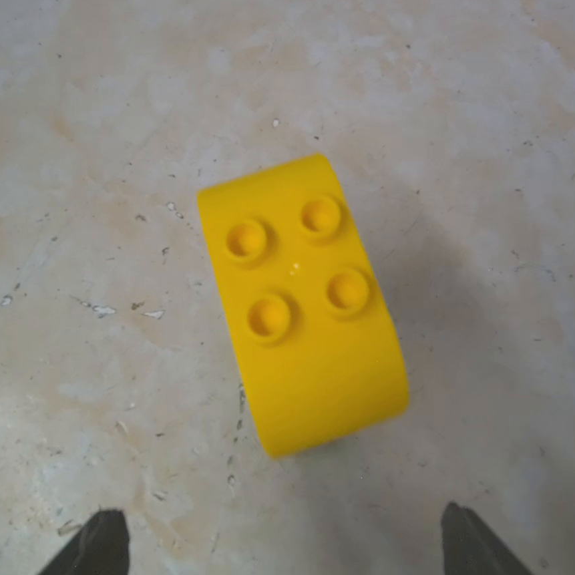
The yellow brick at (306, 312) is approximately 0.03 meters in width.
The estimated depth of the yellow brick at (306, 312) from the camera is 0.08 meters.
